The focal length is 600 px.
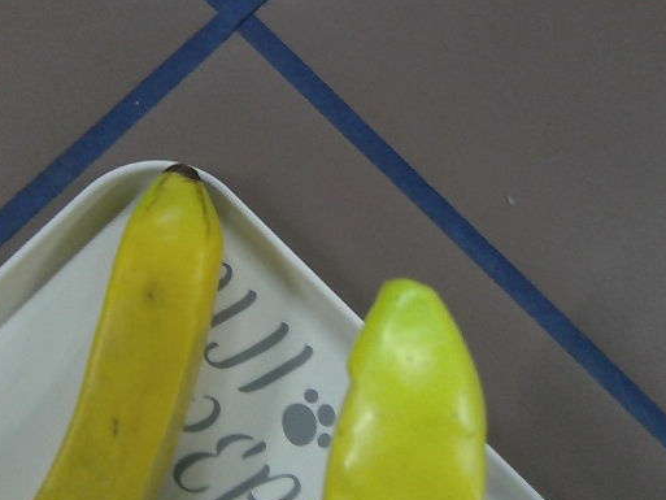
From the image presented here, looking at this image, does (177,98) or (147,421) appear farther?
(177,98)

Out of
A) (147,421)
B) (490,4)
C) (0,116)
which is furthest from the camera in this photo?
(490,4)

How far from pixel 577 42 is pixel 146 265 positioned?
7.50 inches

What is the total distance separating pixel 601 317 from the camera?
0.234 m

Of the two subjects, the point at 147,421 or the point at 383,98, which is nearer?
the point at 147,421

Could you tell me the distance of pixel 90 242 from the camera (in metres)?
0.217

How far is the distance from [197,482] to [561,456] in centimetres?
13.3

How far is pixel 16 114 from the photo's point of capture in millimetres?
221

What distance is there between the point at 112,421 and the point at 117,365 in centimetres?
1.6

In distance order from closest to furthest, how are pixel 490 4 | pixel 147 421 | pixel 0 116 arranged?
1. pixel 147 421
2. pixel 0 116
3. pixel 490 4

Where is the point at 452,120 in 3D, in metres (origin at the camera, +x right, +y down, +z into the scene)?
(0.047, -0.051, 0.236)

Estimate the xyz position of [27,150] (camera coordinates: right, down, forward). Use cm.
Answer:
(-11.1, -3.6, 22.1)

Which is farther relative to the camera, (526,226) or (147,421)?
(526,226)

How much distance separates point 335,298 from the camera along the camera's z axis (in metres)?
0.217

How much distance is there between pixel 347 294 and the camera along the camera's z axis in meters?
0.225

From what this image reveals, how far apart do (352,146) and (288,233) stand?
4.2 cm

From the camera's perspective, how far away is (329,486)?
0.132 meters

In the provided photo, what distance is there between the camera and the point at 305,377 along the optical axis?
0.219 metres

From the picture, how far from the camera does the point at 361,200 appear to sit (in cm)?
23.0

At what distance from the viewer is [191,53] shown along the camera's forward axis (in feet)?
0.753

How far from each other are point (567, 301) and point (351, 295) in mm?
85

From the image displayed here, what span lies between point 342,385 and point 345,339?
16 mm

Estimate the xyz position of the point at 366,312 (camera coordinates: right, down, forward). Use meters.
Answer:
(0.013, 0.023, 0.226)
